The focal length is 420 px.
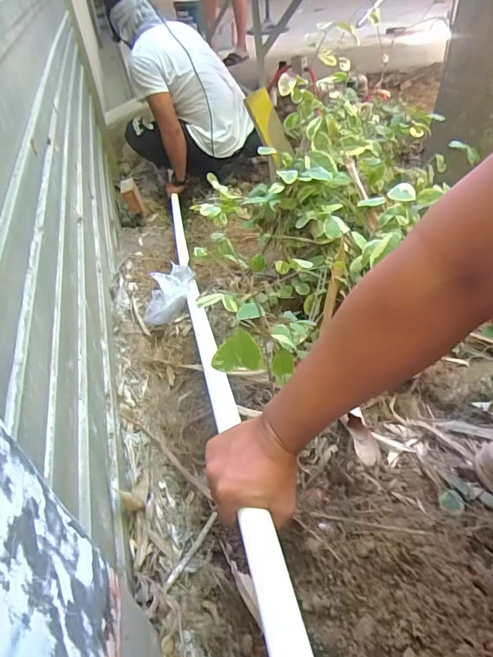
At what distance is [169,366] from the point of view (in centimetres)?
83.7

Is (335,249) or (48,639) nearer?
(48,639)

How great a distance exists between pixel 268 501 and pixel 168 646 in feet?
0.600

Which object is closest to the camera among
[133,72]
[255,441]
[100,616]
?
[100,616]

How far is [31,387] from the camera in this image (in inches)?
12.48

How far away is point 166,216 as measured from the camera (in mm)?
1998

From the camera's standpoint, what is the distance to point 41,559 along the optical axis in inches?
8.11

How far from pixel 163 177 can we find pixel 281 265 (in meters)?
1.848

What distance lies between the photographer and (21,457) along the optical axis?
209 mm

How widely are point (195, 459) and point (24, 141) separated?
0.515 metres

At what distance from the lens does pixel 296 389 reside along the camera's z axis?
40.5cm

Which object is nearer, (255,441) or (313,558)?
(255,441)

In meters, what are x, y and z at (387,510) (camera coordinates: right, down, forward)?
(0.172, 0.222, 0.517)

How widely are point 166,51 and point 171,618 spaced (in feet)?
6.015

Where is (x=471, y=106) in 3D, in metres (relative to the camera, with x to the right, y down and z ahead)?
(0.696, -0.689, 1.313)

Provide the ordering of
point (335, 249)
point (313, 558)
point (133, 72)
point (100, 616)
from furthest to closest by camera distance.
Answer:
1. point (133, 72)
2. point (335, 249)
3. point (313, 558)
4. point (100, 616)

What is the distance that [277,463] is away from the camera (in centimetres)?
42.5

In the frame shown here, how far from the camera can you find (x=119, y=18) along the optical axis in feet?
5.509

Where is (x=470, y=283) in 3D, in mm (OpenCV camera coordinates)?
(156, -32, 295)

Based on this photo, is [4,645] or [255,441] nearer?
[4,645]

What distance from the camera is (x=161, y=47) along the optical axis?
64.25 inches

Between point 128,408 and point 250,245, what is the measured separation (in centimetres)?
89.3

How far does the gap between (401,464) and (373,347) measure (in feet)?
1.185
